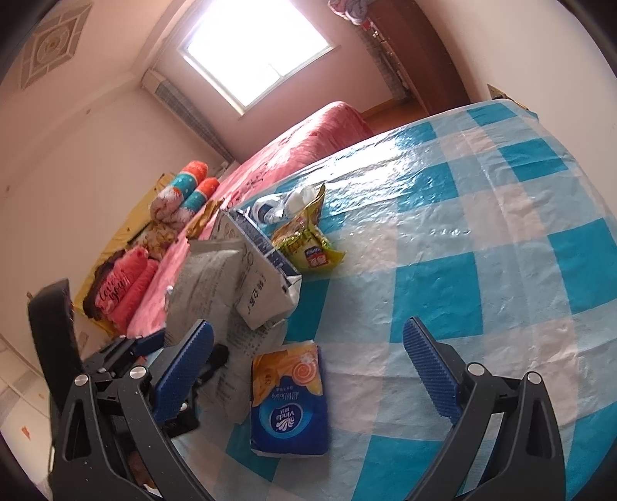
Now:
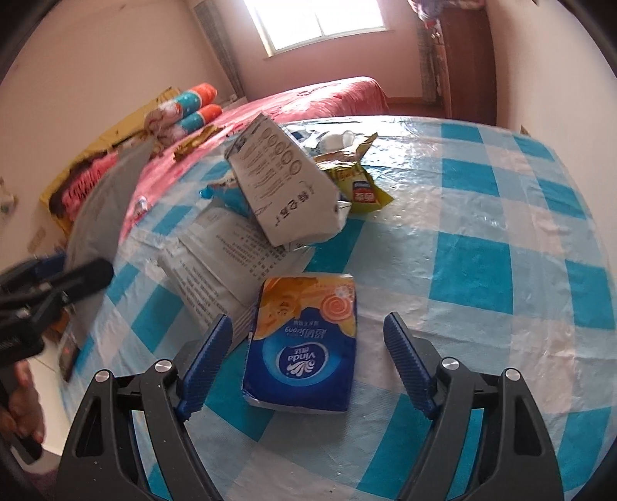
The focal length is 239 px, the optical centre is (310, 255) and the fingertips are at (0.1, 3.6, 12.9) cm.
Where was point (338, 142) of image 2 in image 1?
[299, 202]
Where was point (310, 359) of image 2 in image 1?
[291, 416]
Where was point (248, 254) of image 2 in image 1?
[240, 339]
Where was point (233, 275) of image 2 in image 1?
[232, 359]
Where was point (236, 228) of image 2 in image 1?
[230, 316]
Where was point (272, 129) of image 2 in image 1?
[229, 224]
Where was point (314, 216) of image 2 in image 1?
[271, 300]
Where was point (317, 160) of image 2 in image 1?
[275, 237]
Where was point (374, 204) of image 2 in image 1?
[327, 264]
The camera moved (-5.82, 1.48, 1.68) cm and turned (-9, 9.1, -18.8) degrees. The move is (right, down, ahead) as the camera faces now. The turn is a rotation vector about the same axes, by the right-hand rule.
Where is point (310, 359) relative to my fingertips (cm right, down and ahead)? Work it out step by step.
In image 1: (291, 416)
Lens distortion: too large to triangulate
Estimated depth ≈ 10.9 cm
Right of the camera ≈ 0.0 cm
Down from the camera ≈ 5.1 cm
From the fingertips = (right, down, depth) - fingertips = (0.0, 5.1, 10.9) - (0.1, 3.6, 12.9) = (-0.1, 1.5, -2.0) cm
Between the fingers? yes
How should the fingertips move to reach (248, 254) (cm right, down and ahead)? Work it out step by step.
In image 1: (240, 339)
Lens distortion: too large to triangulate
Estimated depth ≈ 16.1 cm
Right of the camera = (x - centre x) · depth / focal length = (248 - 310) · 16.1 / 239 = -4.2 cm
Down from the camera = (y - centre y) · depth / focal length = (254 - 255) · 16.1 / 239 = -0.1 cm
From the fingertips = (right, down, depth) - fingertips = (-4.2, -0.1, 16.1) - (0.1, 3.6, 12.9) = (-4.3, -3.7, 3.2) cm
Between the fingers? no
